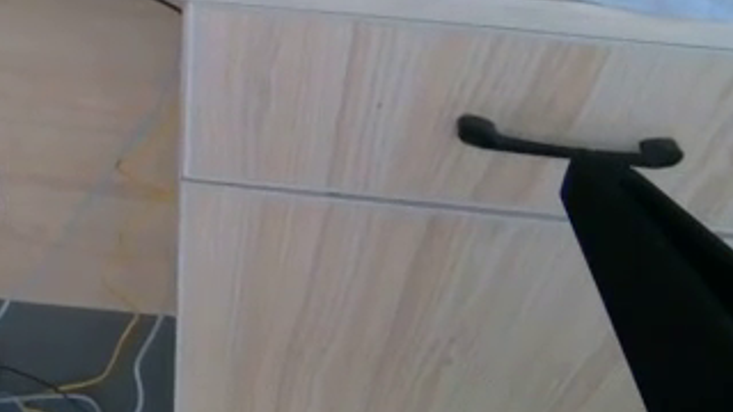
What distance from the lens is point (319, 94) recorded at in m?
0.45

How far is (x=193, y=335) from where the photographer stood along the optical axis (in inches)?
23.59

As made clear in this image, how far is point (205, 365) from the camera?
24.75 inches

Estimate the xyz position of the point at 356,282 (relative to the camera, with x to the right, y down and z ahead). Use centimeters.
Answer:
(-0.8, 5.6, 56.2)

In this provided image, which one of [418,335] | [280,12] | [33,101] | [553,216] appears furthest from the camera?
[33,101]

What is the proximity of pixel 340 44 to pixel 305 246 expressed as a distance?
0.16 meters

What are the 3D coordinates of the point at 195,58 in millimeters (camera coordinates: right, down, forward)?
(-96, -83, 421)

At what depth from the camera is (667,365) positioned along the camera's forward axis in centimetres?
11.2

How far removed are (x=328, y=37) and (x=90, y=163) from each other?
30.10 inches

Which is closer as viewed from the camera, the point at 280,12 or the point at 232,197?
the point at 280,12

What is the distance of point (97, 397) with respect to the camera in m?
1.19

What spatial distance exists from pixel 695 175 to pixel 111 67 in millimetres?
722

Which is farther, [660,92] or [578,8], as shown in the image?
[660,92]

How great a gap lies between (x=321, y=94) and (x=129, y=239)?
2.741 ft

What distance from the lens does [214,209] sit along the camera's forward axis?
503 millimetres

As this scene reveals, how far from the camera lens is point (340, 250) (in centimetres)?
53.7

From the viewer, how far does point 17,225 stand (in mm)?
1161
